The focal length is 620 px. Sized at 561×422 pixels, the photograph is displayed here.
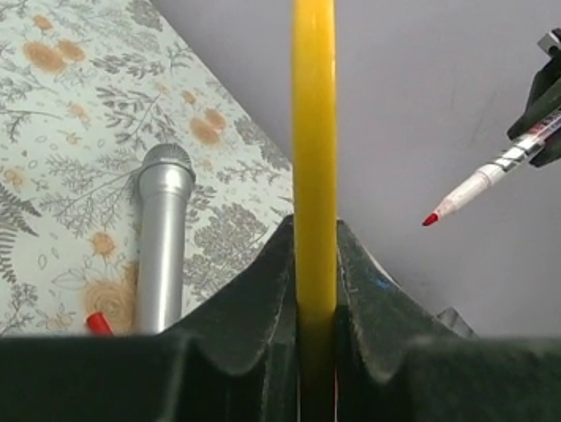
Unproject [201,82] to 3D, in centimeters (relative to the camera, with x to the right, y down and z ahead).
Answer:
(-9.5, -15.6, 75.2)

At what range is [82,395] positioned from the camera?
3.4 centimetres

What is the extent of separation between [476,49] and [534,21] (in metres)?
0.071

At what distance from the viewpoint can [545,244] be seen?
2.368ft

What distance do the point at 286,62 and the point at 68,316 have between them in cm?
47.3

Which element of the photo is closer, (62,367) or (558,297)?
(62,367)

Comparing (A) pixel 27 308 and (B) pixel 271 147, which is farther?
(B) pixel 271 147

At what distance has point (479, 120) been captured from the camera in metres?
0.712

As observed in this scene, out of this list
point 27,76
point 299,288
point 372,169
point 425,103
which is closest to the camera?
point 299,288

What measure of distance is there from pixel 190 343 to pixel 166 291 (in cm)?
43.0

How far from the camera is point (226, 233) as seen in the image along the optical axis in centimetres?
60.1

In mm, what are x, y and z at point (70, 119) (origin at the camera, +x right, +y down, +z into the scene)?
(-183, -81, 551)

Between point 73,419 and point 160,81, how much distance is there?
2.253 feet

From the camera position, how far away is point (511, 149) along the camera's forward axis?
0.864ft

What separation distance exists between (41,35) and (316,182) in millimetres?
584

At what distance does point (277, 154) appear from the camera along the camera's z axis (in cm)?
76.9

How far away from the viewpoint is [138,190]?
0.553 metres

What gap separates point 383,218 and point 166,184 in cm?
35.6

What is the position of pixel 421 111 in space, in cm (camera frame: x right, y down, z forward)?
(17.1, -12.1, 73.8)

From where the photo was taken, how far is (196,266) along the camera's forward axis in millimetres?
543

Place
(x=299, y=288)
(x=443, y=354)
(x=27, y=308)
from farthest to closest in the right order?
(x=27, y=308) → (x=299, y=288) → (x=443, y=354)

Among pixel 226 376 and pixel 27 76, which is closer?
pixel 226 376

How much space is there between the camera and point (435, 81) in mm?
720
